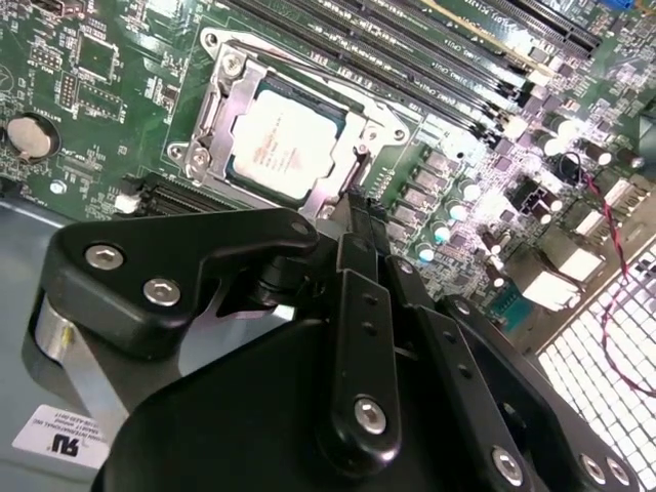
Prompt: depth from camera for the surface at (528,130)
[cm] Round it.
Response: The depth is 19 cm.

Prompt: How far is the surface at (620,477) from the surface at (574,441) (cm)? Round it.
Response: 1 cm or so.

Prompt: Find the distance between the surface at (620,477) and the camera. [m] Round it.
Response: I'd say 0.08 m.

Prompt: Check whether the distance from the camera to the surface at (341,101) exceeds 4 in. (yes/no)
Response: Yes.

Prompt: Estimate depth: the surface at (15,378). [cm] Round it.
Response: About 15 cm from the camera.

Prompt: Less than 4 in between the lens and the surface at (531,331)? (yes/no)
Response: No.

